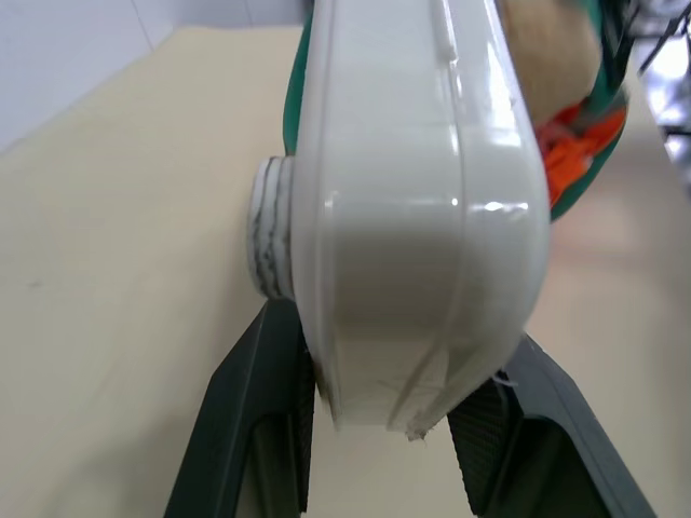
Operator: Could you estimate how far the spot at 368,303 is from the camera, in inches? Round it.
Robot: 2 in from the camera.
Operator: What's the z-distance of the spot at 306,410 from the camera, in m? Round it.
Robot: About 0.07 m from the camera.
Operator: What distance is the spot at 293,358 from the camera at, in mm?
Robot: Approximately 65 mm.
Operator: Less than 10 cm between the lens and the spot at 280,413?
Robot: Yes
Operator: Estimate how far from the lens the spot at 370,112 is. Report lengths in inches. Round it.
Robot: Looks like 2 in.
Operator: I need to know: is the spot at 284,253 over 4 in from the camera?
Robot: No
